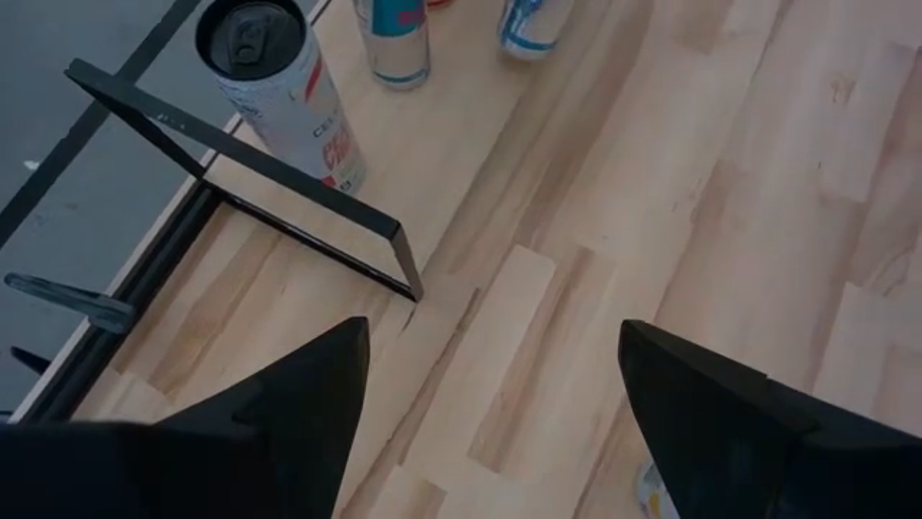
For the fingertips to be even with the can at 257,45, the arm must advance 154 millimetres.
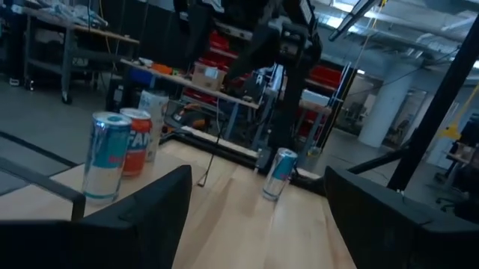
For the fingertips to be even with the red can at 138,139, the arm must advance 307 millimetres.
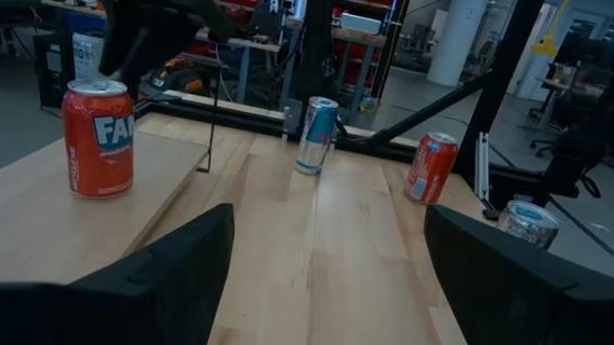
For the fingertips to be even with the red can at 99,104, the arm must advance 246 millimetres.
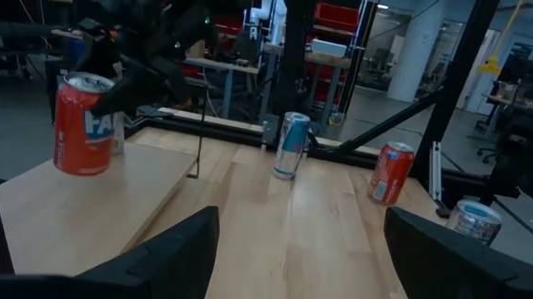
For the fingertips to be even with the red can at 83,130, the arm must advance 252 millimetres.
